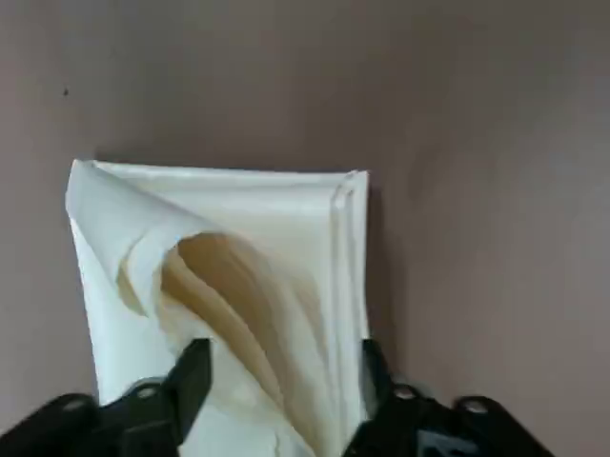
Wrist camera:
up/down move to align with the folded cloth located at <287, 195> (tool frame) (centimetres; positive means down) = -6
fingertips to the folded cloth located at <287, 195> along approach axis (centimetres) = 7
